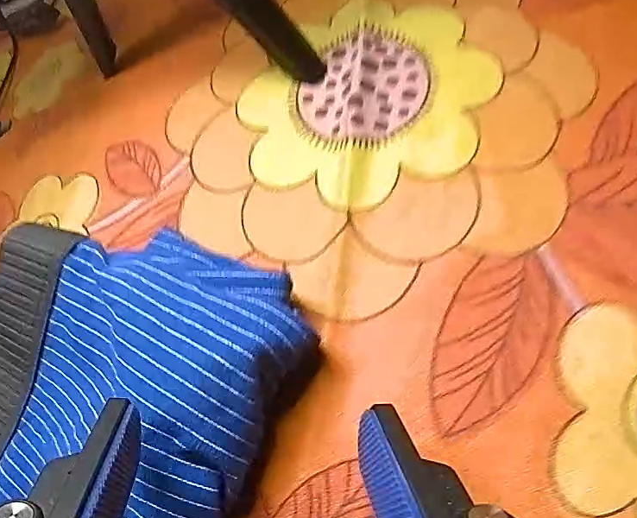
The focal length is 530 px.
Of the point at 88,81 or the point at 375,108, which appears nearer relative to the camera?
the point at 375,108

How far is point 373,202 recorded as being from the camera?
0.546 ft

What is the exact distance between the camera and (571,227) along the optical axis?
0.141 m

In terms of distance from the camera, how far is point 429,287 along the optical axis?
5.87 inches

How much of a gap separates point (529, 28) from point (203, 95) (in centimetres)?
13.6

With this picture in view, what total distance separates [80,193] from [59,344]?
94 millimetres

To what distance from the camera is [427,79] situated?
18.0 centimetres

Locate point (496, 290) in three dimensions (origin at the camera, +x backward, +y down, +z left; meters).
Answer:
(-0.141, 0.008, -0.049)

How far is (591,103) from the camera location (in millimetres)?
154

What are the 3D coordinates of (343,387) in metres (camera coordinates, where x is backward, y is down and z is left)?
(-0.145, 0.035, -0.007)

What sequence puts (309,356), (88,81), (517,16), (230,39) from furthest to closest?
(88,81) > (230,39) > (517,16) > (309,356)

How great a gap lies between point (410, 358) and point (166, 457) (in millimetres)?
70

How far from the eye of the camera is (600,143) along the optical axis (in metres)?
0.147

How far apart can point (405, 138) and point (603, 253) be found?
7.4 cm

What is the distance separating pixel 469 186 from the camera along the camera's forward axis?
0.157 metres

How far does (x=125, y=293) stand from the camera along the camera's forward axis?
148 millimetres

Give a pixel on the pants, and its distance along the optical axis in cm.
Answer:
[154, 373], 13.3 cm

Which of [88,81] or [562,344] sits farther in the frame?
[88,81]
